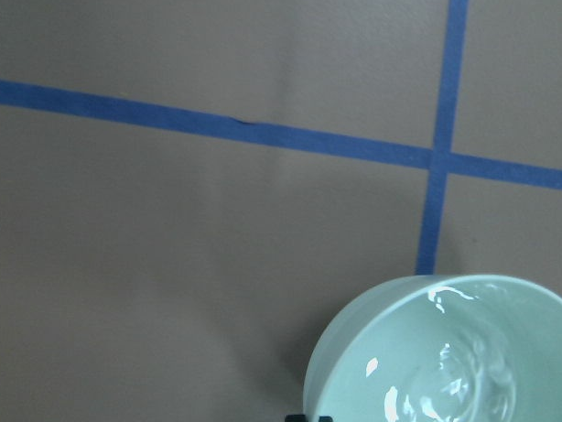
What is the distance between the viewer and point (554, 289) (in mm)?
220

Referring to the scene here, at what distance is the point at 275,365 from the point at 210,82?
0.438 ft

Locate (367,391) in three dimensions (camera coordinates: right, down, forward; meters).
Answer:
(0.041, 0.086, 0.202)

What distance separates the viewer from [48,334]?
185 mm

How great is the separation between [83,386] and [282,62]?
170mm

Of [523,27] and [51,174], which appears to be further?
[523,27]

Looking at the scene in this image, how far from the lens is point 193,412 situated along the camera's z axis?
0.197 meters

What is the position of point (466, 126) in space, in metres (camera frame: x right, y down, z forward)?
(0.089, -0.041, 0.205)

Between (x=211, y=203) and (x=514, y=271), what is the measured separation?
155mm

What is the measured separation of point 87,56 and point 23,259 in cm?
9.1

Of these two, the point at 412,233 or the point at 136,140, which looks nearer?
the point at 136,140

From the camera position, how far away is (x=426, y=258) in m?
0.208

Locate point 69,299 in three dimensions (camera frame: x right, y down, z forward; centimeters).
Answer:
(-9.3, 3.9, 18.5)

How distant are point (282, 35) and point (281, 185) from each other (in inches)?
2.63

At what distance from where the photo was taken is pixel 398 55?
19.7 centimetres

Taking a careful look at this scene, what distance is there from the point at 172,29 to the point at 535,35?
17.3cm

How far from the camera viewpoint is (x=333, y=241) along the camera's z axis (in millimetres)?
200

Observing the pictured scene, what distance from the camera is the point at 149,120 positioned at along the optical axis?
0.184m

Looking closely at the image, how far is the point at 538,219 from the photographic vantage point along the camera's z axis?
8.46 inches

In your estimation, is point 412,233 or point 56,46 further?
point 412,233

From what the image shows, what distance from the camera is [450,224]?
8.19 inches
